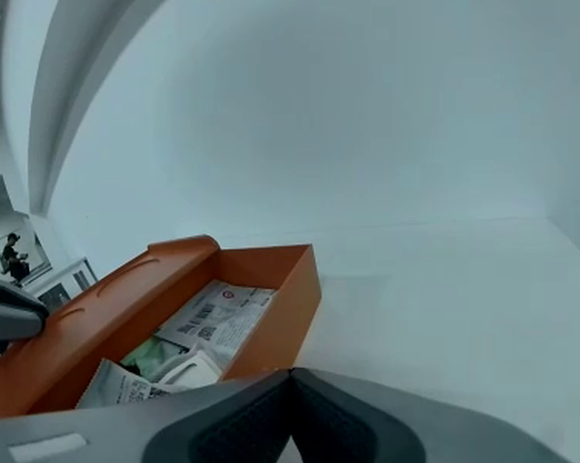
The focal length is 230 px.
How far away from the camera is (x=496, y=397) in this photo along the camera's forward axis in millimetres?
84

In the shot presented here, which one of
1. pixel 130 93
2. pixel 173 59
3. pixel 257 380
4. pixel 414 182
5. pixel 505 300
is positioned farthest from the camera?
pixel 130 93

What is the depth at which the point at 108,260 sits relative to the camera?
115.2 cm

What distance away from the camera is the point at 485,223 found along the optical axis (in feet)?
0.811

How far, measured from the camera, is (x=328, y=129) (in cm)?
33.8

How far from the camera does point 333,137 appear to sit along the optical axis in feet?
1.114

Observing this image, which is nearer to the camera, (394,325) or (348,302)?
(394,325)

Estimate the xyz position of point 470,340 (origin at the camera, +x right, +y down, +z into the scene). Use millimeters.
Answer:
(129, 75, 128)

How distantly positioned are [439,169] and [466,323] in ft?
0.723

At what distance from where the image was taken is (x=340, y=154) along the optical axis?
0.344 meters

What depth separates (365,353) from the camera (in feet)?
0.507

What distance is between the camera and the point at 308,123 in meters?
0.349

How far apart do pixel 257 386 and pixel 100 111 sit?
0.942 meters

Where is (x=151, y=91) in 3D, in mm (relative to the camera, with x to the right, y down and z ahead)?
(-328, -341, 475)

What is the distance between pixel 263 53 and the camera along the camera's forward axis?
330mm

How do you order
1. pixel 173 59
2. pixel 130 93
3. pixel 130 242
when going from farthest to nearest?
pixel 130 242
pixel 130 93
pixel 173 59

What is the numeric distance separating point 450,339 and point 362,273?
0.125m

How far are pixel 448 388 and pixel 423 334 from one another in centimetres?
4.9

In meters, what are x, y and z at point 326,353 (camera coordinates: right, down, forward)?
(0.029, 0.096, 0.166)

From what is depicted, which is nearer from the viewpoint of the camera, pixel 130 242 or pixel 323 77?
pixel 323 77

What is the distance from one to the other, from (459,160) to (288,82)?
0.891 ft

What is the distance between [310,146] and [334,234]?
0.148m

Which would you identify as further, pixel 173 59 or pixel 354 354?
pixel 173 59
